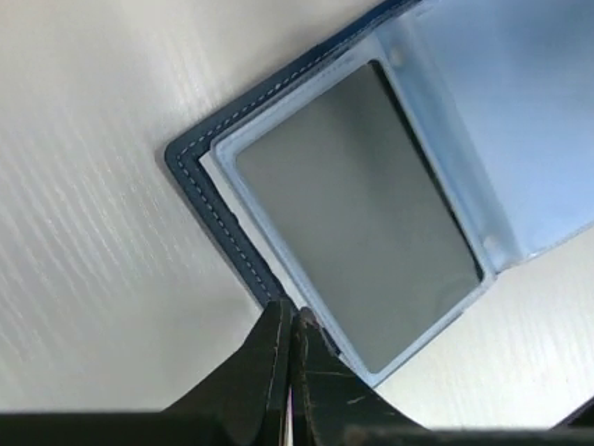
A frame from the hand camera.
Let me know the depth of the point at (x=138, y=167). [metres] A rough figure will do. about 0.15 metres
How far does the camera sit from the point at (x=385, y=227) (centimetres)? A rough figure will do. about 18 centimetres
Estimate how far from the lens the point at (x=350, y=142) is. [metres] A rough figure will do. about 0.17 metres
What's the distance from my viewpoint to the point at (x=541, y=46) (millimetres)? about 173 millimetres
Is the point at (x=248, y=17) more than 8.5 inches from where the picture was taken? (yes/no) no
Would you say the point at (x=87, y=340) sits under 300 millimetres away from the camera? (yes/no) yes
